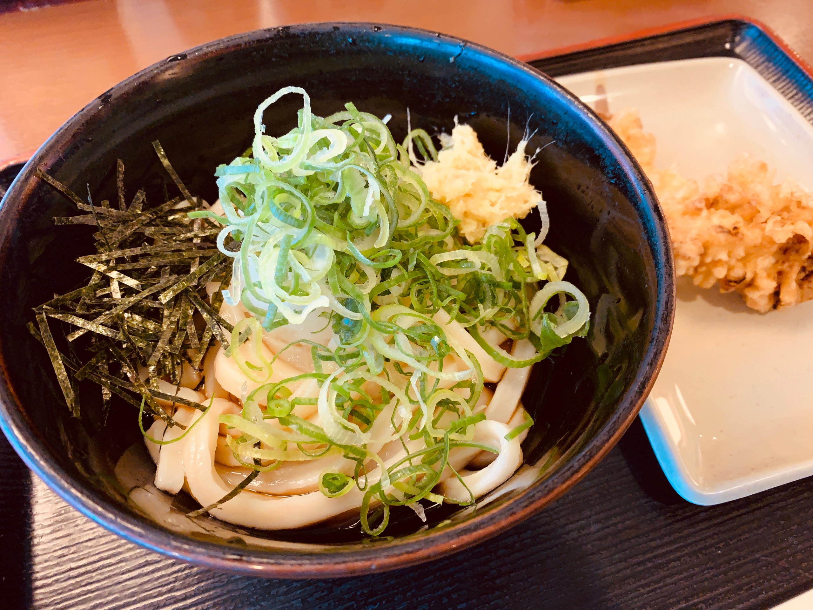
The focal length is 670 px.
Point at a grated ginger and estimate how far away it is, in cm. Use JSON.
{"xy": [480, 183], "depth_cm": 17.0}
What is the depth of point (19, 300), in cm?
14.2
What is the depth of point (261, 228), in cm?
15.0
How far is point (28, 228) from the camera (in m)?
0.14
